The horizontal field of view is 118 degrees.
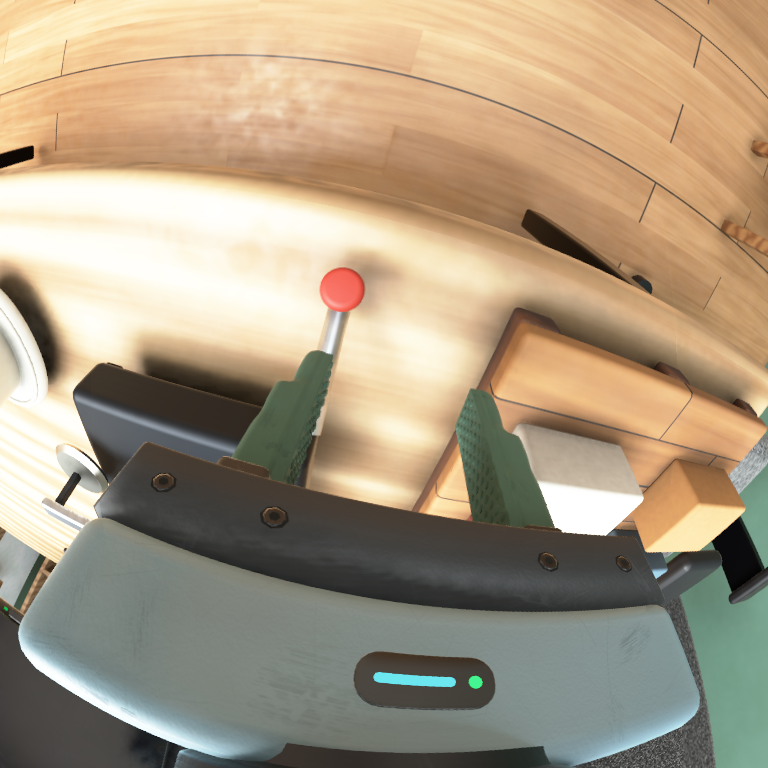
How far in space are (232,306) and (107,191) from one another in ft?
0.383

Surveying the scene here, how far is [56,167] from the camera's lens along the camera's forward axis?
6.39 inches

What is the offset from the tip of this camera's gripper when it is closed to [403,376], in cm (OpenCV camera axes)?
(0.7, -0.8, 8.2)

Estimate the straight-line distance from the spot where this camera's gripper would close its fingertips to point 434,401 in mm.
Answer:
97

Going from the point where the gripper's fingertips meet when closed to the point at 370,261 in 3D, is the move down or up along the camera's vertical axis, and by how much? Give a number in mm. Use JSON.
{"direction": "up", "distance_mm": 68}

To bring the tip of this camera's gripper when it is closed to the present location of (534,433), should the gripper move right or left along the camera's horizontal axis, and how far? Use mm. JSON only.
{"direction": "right", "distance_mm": 76}

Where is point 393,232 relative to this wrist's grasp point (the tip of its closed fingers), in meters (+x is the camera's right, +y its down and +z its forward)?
(-0.001, -0.081, 0.028)

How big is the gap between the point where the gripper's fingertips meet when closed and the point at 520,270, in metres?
0.100

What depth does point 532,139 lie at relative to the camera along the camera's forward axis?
0.710 metres

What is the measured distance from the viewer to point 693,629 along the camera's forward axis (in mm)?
957

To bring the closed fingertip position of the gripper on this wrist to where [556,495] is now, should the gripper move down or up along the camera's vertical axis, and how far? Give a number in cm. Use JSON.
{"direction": "down", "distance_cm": 5.2}

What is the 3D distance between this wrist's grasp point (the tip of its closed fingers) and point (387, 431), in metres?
0.116

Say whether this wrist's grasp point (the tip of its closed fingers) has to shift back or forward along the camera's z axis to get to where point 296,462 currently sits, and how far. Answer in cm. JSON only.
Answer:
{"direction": "back", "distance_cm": 5.8}

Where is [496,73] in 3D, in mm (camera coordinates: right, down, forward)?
(259, -713, 621)

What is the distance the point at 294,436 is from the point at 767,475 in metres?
1.754

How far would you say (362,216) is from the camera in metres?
0.178

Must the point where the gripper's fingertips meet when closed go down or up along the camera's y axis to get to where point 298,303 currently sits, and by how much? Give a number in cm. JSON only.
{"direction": "up", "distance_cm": 5.0}

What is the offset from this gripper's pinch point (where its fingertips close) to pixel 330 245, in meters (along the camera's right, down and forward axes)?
(-0.034, -0.076, 0.034)

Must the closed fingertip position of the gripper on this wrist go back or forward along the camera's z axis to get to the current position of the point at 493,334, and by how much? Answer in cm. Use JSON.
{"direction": "forward", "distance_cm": 5.9}

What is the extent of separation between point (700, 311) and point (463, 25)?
1098 mm
